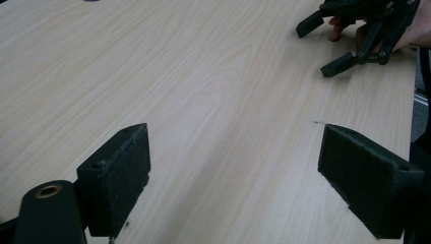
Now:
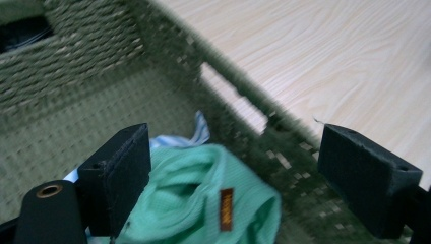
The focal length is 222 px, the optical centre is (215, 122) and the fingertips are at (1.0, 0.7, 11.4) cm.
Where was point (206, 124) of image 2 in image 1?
out of view
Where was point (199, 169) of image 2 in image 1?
out of view
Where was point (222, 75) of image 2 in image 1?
out of view
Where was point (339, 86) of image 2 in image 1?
[192, 117]
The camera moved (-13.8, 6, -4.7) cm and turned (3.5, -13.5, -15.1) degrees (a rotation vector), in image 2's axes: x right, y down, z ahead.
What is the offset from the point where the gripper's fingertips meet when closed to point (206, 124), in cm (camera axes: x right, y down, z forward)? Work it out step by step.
Match in image 1: out of view, so can't triangulate
Depth ~ 25.4 cm
Right of the camera = (x - centre x) * depth / focal length = (206 - 215) * 25.4 / 222 = -1.0 cm
Down from the camera = (y - centre y) * depth / focal length = (124 - 122) * 25.4 / 222 = 0.2 cm
From the fingertips = (right, down, depth) - fingertips = (-1.0, 0.2, 25.4) - (1.0, 0.7, 11.4) = (-2.0, -0.5, 14.0) cm
If I closed now, would that point be between the fingertips? no
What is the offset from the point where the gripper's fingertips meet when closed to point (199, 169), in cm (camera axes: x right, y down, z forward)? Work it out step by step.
Match in image 1: out of view, so can't triangulate
Depth ~ 19.0 cm
Right of the camera = (x - centre x) * depth / focal length = (199 - 215) * 19.0 / 222 = -1.4 cm
Down from the camera = (y - centre y) * depth / focal length = (169 - 122) * 19.0 / 222 = 4.0 cm
From the fingertips = (right, down, depth) - fingertips = (-1.4, 4.0, 19.0) - (1.0, 0.7, 11.4) = (-2.4, 3.3, 7.6) cm
If I closed now, would that point be between the fingertips? no
